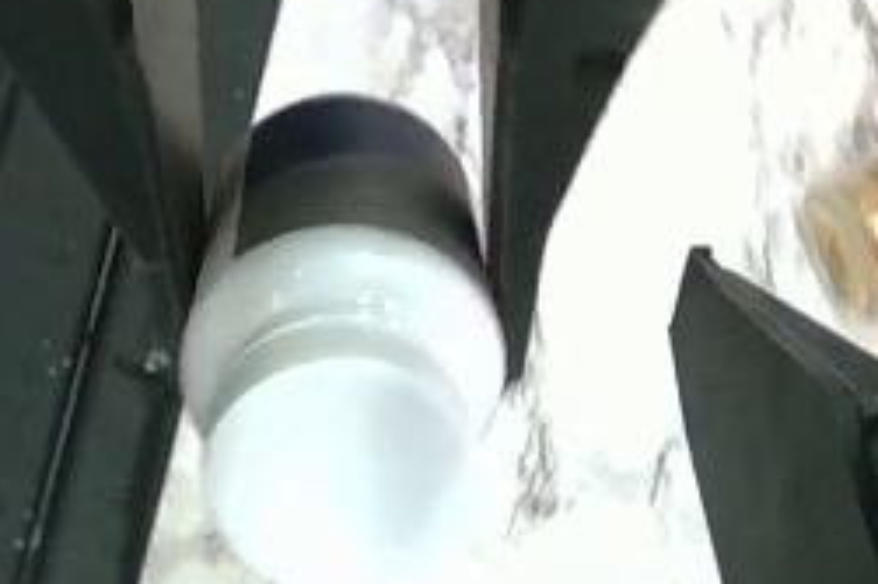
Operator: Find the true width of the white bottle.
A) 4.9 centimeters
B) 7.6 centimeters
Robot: A) 4.9 centimeters
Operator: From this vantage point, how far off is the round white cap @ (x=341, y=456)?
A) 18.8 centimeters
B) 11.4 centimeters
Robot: A) 18.8 centimeters
